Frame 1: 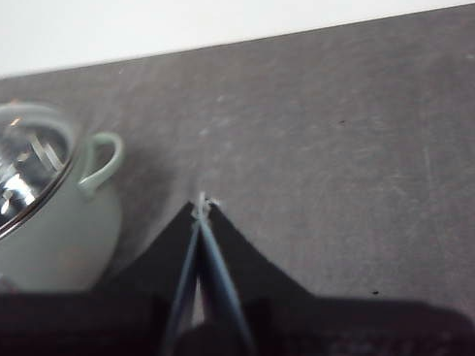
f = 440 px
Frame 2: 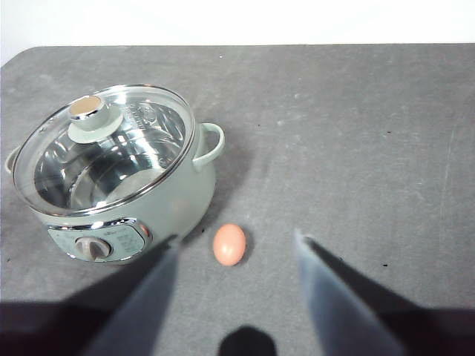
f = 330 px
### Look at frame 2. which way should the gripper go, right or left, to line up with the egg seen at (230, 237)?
Left

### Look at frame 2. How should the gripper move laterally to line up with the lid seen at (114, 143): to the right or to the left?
Left

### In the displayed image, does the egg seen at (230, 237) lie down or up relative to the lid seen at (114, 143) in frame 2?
Down

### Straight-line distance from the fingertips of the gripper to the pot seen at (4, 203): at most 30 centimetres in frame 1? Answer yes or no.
No

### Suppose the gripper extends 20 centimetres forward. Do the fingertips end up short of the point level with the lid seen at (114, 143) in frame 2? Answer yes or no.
Yes

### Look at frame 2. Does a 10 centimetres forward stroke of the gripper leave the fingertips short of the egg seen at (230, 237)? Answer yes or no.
Yes

